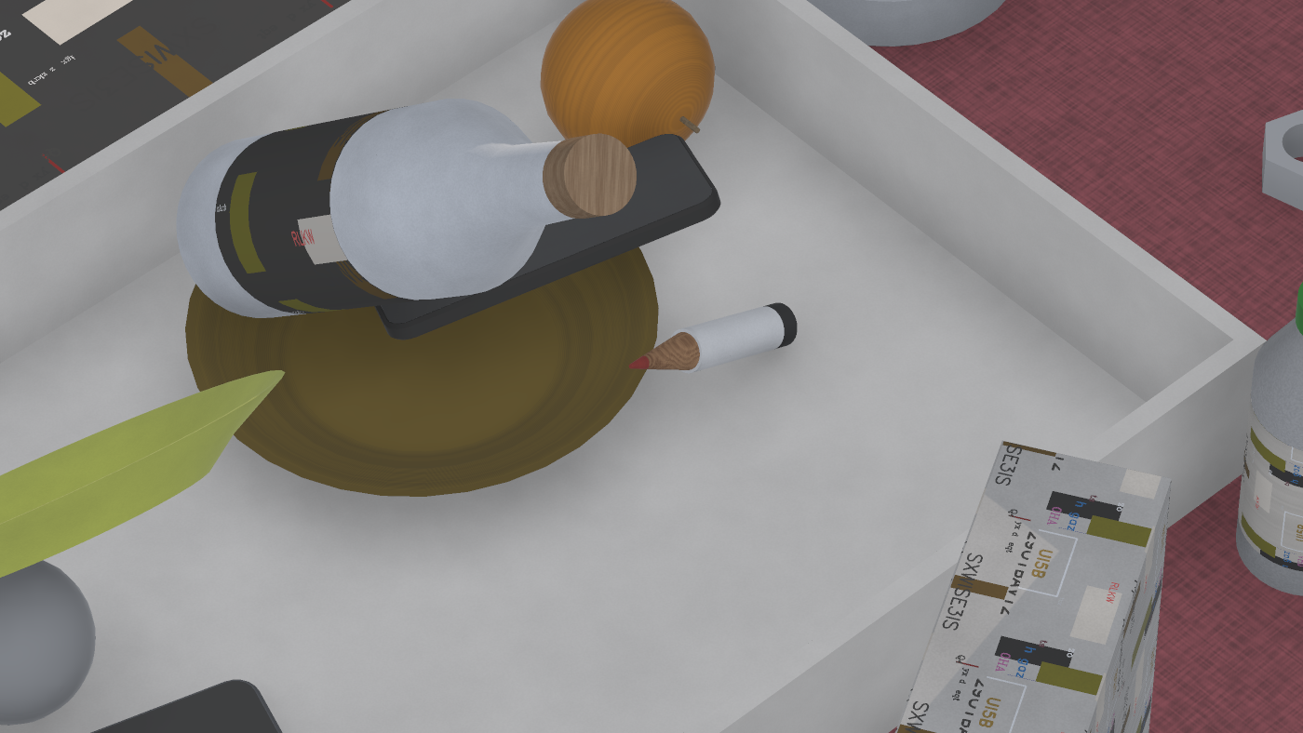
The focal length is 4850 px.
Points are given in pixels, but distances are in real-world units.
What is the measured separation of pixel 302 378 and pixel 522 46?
22.0cm

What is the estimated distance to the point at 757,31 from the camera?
2086 mm

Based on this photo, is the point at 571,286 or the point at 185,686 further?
the point at 571,286

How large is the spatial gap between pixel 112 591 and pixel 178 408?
84mm

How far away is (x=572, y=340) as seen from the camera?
6.621 ft

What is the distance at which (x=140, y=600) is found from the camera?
1.936 m

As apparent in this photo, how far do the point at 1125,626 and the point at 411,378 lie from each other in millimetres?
441

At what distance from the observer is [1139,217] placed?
2.073 metres

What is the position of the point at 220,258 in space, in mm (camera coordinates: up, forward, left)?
(44, 1977, 176)

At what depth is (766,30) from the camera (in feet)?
6.823

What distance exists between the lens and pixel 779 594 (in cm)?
193.1

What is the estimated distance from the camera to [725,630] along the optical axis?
191.9 centimetres

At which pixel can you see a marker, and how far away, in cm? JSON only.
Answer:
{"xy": [723, 339], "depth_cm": 198.1}

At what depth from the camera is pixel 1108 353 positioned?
200.0cm

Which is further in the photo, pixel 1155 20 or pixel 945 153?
pixel 1155 20

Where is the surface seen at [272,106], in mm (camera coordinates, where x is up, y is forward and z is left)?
(110, 2054, 161)

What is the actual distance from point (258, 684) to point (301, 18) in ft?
3.967
